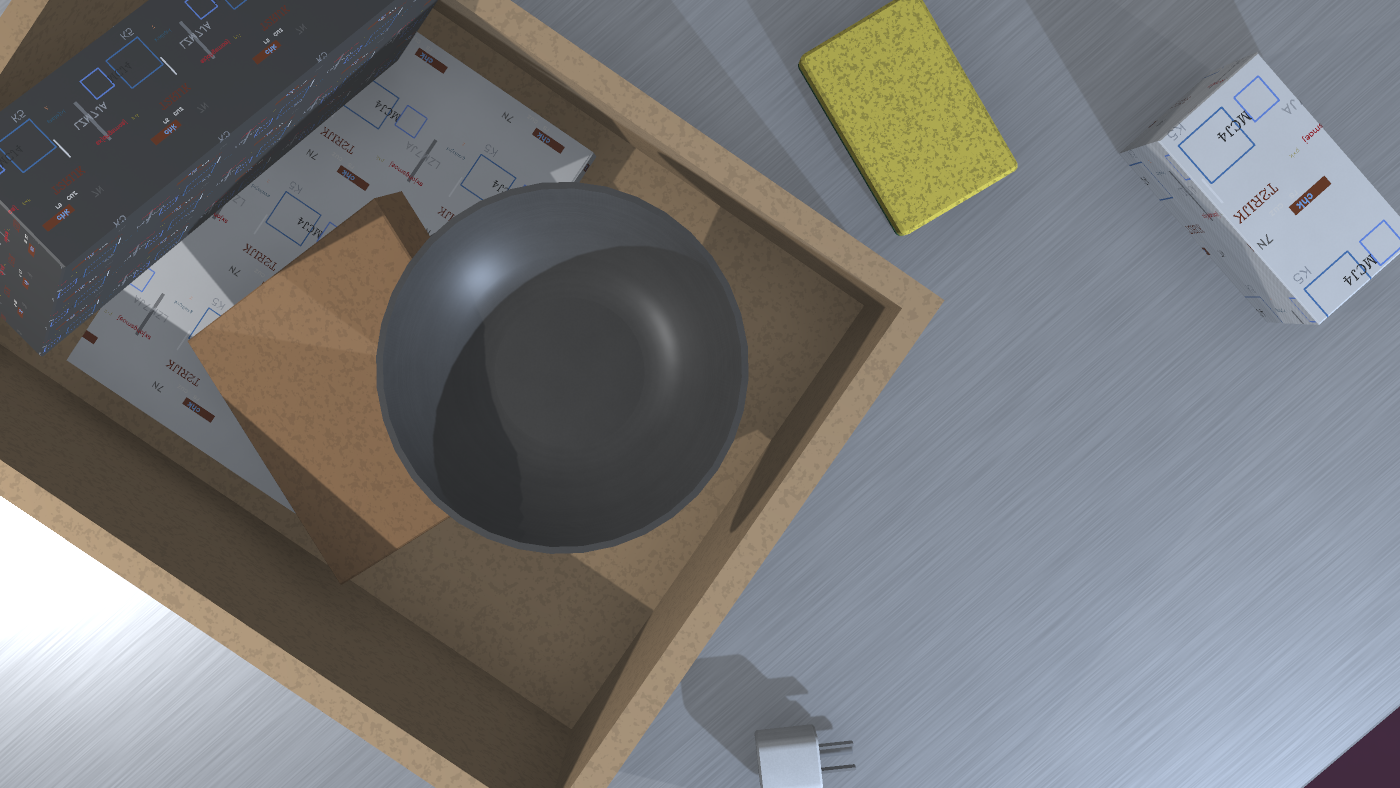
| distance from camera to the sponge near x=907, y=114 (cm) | 88.2 |
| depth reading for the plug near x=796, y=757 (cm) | 89.7 |
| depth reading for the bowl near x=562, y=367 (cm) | 80.1 |
